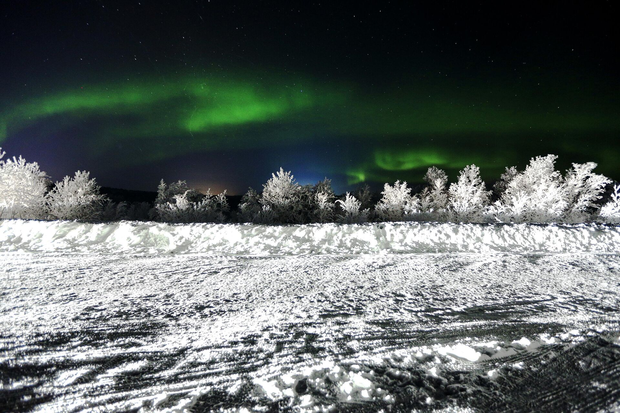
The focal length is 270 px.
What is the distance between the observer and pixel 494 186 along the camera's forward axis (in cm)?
3878

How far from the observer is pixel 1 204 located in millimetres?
10477

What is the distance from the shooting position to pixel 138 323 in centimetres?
241

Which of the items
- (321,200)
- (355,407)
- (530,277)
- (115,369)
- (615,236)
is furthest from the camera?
(321,200)

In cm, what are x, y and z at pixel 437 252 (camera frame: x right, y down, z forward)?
(247, 88, 520)

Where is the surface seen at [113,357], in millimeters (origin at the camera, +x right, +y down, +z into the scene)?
(-1378, 1065, 1886)

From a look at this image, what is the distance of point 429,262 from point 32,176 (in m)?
17.5

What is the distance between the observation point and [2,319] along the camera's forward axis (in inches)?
96.8

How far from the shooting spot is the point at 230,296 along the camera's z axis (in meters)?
3.06

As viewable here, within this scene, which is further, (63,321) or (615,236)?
(615,236)

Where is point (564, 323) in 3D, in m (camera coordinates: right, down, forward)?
(2.18, 1.00, 2.29)

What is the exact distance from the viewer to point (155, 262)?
449cm

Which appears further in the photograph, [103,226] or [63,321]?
[103,226]

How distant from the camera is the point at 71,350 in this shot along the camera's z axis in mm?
1967

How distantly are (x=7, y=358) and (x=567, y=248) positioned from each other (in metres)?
7.94

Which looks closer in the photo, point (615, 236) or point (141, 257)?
point (141, 257)

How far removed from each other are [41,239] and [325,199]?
1986cm

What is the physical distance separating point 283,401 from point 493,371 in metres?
1.31

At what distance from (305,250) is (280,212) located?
17966 mm

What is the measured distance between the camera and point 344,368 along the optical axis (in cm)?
173

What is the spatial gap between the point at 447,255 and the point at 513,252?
1.34 metres

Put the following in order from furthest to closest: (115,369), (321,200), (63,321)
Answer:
(321,200) > (63,321) > (115,369)

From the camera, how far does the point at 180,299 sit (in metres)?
2.97
